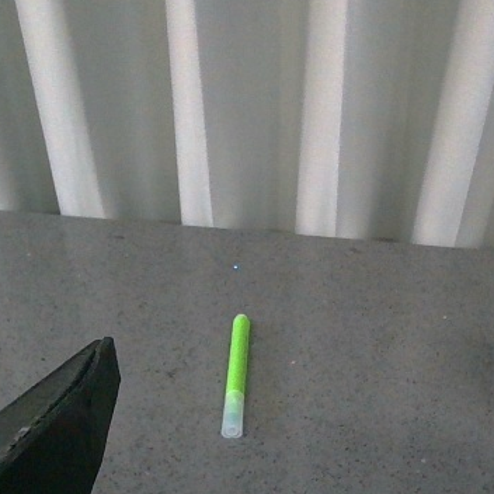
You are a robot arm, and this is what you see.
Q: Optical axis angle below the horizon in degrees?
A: approx. 31°
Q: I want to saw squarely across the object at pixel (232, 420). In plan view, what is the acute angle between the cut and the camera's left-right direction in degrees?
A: approx. 3°
